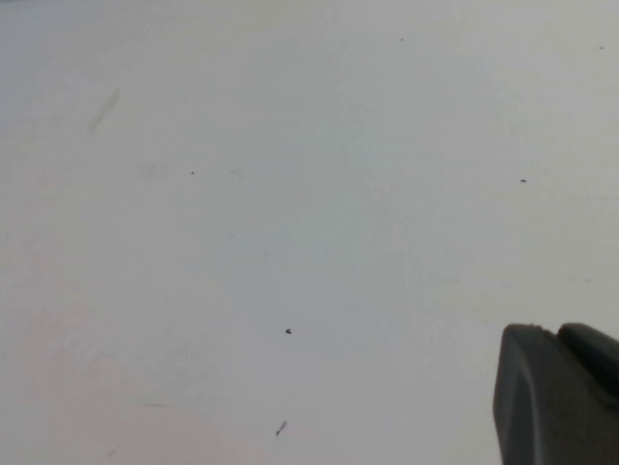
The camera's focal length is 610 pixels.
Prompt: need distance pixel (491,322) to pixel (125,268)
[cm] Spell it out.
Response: nineteen centimetres

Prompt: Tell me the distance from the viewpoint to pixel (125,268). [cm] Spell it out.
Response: thirty-three centimetres

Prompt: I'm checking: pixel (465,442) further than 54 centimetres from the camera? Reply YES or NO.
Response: NO

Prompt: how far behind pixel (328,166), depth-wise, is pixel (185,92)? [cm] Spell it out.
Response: seven centimetres

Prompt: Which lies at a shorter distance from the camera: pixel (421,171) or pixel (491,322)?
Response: pixel (491,322)

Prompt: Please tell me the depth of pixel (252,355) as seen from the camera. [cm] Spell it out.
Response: twenty-eight centimetres

